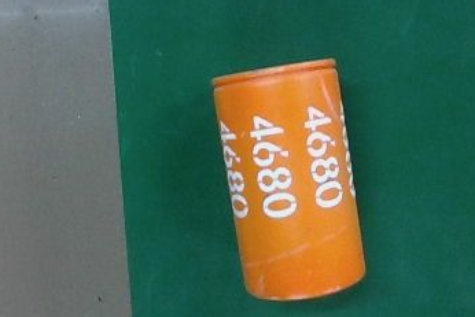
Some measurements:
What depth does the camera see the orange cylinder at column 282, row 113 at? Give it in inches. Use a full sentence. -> The z-distance from the camera to the orange cylinder at column 282, row 113 is 8.5 in.
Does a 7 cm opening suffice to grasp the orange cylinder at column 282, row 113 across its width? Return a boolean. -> True
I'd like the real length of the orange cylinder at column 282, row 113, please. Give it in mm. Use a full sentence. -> Physically, the orange cylinder at column 282, row 113 is about 83 mm in length.
